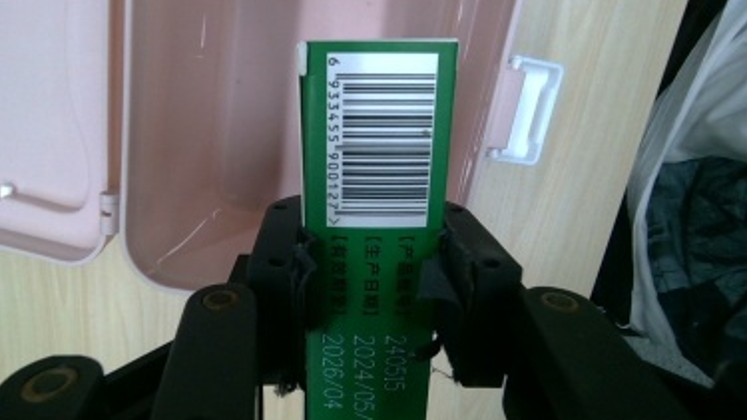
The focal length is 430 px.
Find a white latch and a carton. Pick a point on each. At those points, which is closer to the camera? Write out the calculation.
White latch: at (524, 106), depth ≈ 18.8 cm
Carton: at (373, 162), depth ≈ 8.8 cm
Depths: 8.8 < 18.8
Closer to the camera: carton
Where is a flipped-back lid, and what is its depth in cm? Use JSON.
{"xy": [6, 92], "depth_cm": 23.1}
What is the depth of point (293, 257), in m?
0.082
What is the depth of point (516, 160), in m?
0.197
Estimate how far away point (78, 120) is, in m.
0.226
